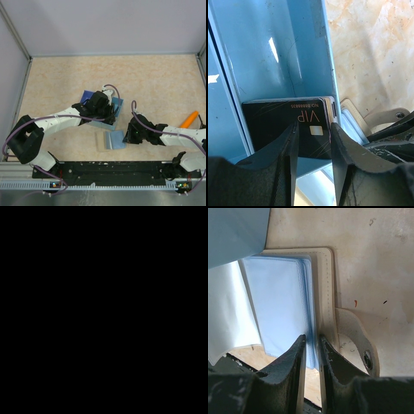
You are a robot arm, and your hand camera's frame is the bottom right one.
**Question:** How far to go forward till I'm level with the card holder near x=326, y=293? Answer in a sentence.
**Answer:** The axial distance from the jaws to the card holder near x=326, y=293 is 1cm.

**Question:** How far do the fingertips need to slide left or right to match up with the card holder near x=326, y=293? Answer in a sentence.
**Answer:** The sideways correction needed to align the end effector with the card holder near x=326, y=293 is 1cm to the right.

